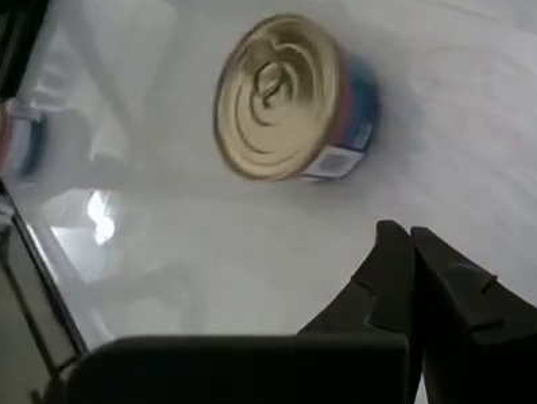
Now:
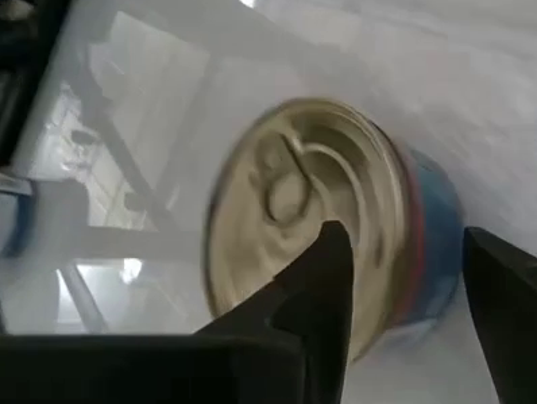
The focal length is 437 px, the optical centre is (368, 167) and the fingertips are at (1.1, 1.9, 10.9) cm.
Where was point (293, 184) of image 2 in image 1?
[274, 70]
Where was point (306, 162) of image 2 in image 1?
[283, 55]
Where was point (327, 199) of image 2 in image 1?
[294, 80]
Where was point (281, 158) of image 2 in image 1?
[266, 54]
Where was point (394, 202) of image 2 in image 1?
[332, 78]
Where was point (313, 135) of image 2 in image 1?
[288, 39]
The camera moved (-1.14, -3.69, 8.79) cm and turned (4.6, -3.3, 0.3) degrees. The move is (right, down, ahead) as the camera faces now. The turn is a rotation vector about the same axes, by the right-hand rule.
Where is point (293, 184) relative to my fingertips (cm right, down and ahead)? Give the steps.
In image 1: (274, 70)
Lens distortion: small
Corrected for the turn = (274, 70) rotated by (-4.6, 3.3, -0.3) degrees = (301, 107)
Disparity in y = 107 - 184 = -77 px
Pixels from centre = 107 - 167 = -60 px
Depth = (focal length * move down - pixels from centre * move ahead) / disparity = (437 * (-3.69) - (-60) * 8.79) / (-77) = (-1612.53 - (-527.4)) / (-77) = -1085.13 / (-77) = 14.1 cm
Right of the camera = (x - centre x) * depth / focal length = (293 - 368) * 14.1 / 437 = -2.4 cm
Down from the camera = (y - centre y) * depth / focal length = (184 - 167) * 14.1 / 437 = 0.5 cm
From the fingertips = (right, down, depth) - fingertips = (-2.4, 0.5, 14.1) - (1.1, 1.9, 10.9) = (-3.5, -1.4, 3.2) cm
Between the fingers? no
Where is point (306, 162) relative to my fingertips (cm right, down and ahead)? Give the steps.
In image 1: (283, 55)
Lens distortion: small
Corrected for the turn = (283, 55) rotated by (-4.6, 3.3, -0.3) degrees = (310, 93)
Disparity in y = 93 - 162 = -69 px
Pixels from centre = 93 - 167 = -74 px
Depth = (focal length * move down - pixels from centre * move ahead) / disparity = (437 * (-3.69) - (-74) * 8.79) / (-69) = (-1612.53 - (-650.46)) / (-69) = -962.07 / (-69) = 13.9 cm
Right of the camera = (x - centre x) * depth / focal length = (306 - 368) * 13.9 / 437 = -2.0 cm
Down from the camera = (y - centre y) * depth / focal length = (162 - 167) * 13.9 / 437 = -0.2 cm
From the fingertips = (right, down, depth) - fingertips = (-2.0, -0.2, 13.9) - (1.1, 1.9, 10.9) = (-3.1, -2.1, 3.0) cm
Between the fingers? no
